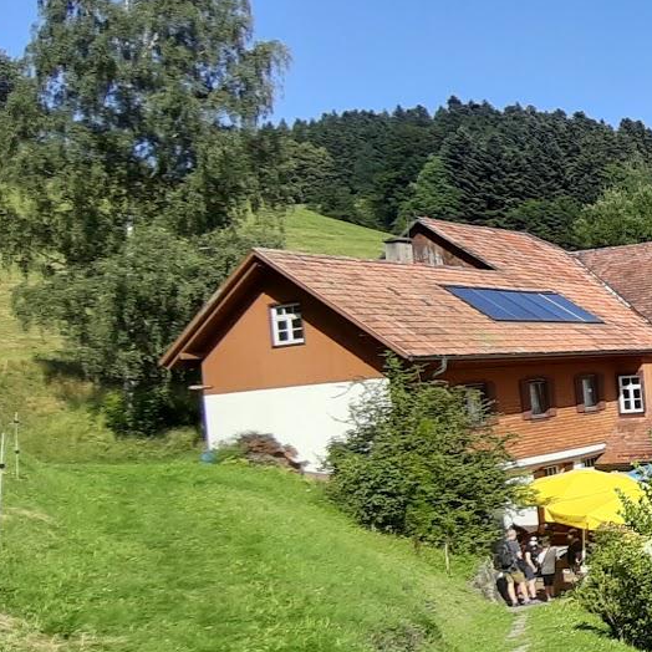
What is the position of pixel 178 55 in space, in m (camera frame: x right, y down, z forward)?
(-4.43, -8.14, 28.17)

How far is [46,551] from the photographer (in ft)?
36.6

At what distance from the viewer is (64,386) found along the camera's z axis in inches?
1182

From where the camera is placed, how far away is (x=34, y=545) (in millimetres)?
11289

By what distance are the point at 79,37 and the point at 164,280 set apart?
8.03 m

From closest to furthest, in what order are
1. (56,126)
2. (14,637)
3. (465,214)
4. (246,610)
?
1. (14,637)
2. (246,610)
3. (56,126)
4. (465,214)

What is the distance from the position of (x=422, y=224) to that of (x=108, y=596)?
68.3 feet

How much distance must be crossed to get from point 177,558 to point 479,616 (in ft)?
14.6

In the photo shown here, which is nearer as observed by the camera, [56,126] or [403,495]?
[403,495]

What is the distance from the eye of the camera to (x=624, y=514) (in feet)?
37.0

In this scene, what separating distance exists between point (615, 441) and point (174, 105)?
1613cm

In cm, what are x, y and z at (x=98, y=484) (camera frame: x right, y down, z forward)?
(-436, 306, 1750)

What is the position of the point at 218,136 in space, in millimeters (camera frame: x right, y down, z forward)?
(-3221, -5691, 27878)

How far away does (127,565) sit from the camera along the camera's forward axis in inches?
439

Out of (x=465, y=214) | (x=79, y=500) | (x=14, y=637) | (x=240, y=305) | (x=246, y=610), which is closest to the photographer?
(x=14, y=637)

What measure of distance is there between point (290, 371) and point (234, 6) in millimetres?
14226

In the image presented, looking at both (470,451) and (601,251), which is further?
(601,251)

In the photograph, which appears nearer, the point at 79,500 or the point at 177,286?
the point at 79,500

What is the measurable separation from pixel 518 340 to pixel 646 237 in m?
36.5

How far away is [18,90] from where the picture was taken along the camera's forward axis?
89.3 ft

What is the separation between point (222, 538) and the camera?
1296cm

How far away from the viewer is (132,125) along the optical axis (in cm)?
2822

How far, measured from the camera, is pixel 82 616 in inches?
346
